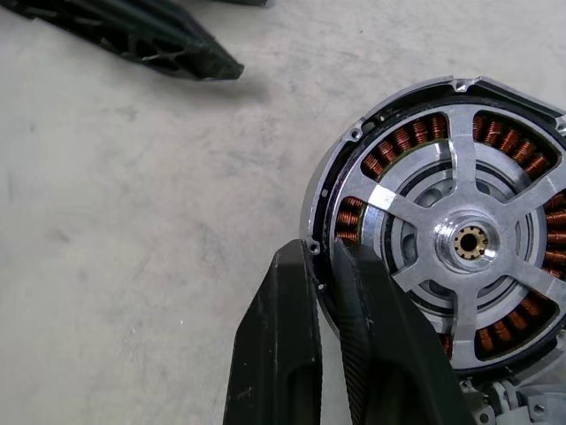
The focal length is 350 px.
How far into the scene is the spoked rotor at pixel (466, 150), counting from the camera? 9.7 centimeters
I want to know how far the spot at (349, 158) is from the camera. 10.0 centimeters
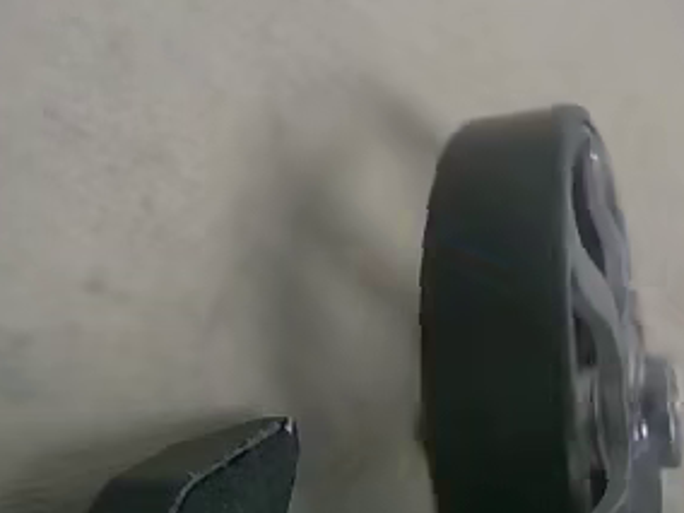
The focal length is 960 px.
How far into the scene is the spot at (319, 66), counting from the camera? 13.1 centimeters
I want to know how far the rotor at pixel (550, 422) is from the camera. 8.2 centimeters
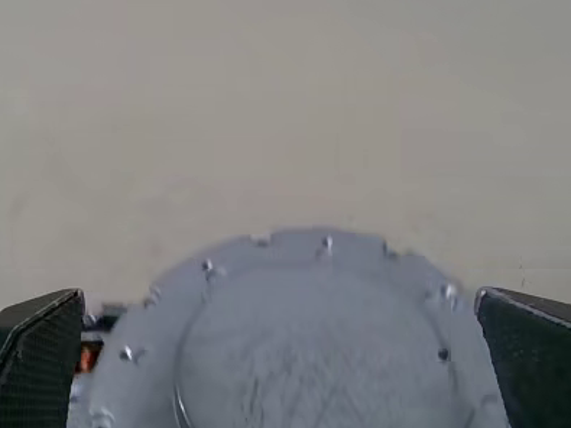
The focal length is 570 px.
How far into the scene is the lid at pixel (314, 392), counting from the camera? 10.7 centimeters
I want to know how far the spot at (185, 343) is from the camera. 11.8 centimeters
